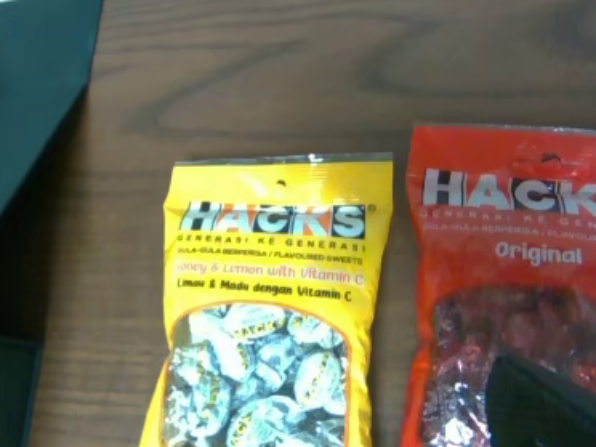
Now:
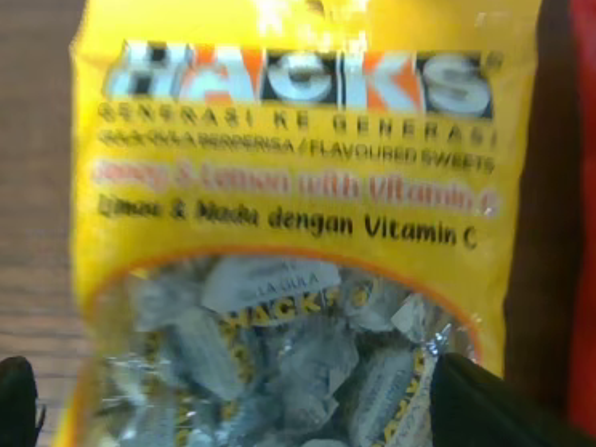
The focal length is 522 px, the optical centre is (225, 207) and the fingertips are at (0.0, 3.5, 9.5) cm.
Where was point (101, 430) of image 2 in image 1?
[176, 392]
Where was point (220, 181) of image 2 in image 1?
[232, 270]
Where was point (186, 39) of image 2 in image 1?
[220, 200]
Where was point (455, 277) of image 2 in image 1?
[340, 315]
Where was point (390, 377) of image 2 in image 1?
[311, 364]
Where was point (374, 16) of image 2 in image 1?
[311, 188]
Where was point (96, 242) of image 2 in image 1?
[174, 299]
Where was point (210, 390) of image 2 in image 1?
[228, 372]
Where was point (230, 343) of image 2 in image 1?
[236, 347]
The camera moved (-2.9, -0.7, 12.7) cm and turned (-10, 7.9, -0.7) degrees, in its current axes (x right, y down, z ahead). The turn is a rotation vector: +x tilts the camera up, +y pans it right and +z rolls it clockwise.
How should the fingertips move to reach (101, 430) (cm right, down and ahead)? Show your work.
Same point in image 1: (176, 392)
Lens distortion: small
Without the rotation = (176, 392) rotated by (10, -7.9, 0.7) degrees = (104, 296)
Parallax in y = 296 - 430 = -134 px
Pixels from centre = 296 - 207 = 89 px
Depth = (focal length × move down - pixels from centre × move ahead) / parallax = (522 × (-0.7) - 89 × 12.7) / (-134) = (-365.4 - 1130.3) / (-134) = -1495.7 / (-134) = 11.2 cm
Right of the camera = (x - centre x) × depth / focal length = (101 - 225) × 11.2 / 522 = -2.7 cm
Down from the camera = (y - centre y) × depth / focal length = (430 - 207) × 11.2 / 522 = 4.8 cm
From the fingertips = (right, down, depth) - fingertips = (-2.7, 4.8, 11.2) - (0.0, 3.5, 9.5) = (-2.7, 1.3, 1.7) cm
Between the fingers? no
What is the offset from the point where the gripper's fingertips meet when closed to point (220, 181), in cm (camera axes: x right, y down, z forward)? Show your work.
Same point in image 1: (232, 270)
Lens distortion: small
Without the rotation = (232, 270) rotated by (10, -7.9, 0.7) degrees = (159, 178)
Parallax in x = 159 - 220 = -61 px
Pixels from centre = 159 - 225 = -66 px
Depth = (focal length × move right - pixels from centre × move ahead) / parallax = (522 × (-2.9) - (-66) × 12.7) / (-61) = (-1513.8 - (-838.2)) / (-61) = -675.6 / (-61) = 11.1 cm
Right of the camera = (x - centre x) × depth / focal length = (220 - 225) × 11.1 / 522 = -0.1 cm
Down from the camera = (y - centre y) × depth / focal length = (181 - 207) × 11.1 / 522 = -0.6 cm
From the fingertips = (right, down, depth) - fingertips = (-0.1, -0.6, 11.1) - (0.0, 3.5, 9.5) = (-0.1, -4.1, 1.6) cm
Between the fingers? no
